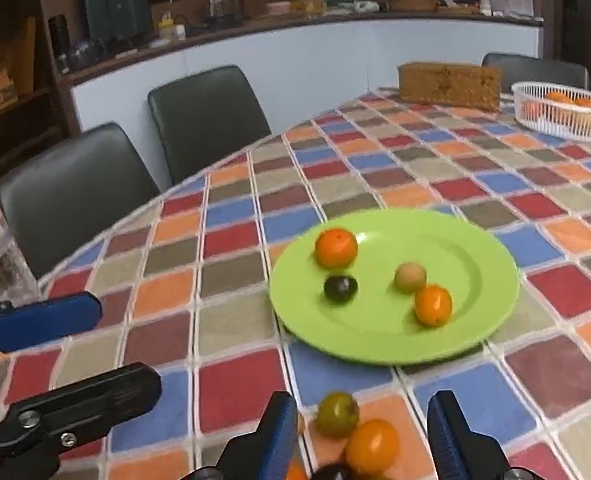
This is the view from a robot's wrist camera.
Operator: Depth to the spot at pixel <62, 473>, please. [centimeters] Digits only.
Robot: 23.4
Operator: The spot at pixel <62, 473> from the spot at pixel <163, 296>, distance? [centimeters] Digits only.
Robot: 21.0
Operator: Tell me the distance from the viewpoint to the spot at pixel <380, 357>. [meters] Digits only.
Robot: 0.261
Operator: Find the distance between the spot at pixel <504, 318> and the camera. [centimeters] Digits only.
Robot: 26.9
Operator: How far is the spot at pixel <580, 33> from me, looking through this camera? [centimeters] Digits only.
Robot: 161.1
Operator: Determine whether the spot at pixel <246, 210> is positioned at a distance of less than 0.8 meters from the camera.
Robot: yes
